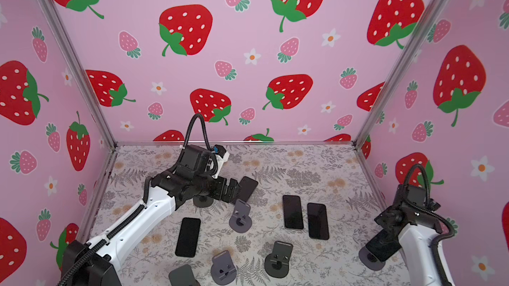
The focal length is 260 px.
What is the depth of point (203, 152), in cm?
62.5
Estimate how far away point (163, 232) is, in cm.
94.9
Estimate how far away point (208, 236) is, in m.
0.941
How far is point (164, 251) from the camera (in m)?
0.904
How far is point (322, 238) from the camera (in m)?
0.930
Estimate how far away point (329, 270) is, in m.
0.861
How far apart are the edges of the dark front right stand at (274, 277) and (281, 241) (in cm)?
14.0
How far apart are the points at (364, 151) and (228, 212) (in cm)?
74.5
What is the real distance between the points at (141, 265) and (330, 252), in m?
0.653
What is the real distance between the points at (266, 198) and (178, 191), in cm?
56.3
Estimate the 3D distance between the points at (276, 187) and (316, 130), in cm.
37.2
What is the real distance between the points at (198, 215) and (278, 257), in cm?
33.6
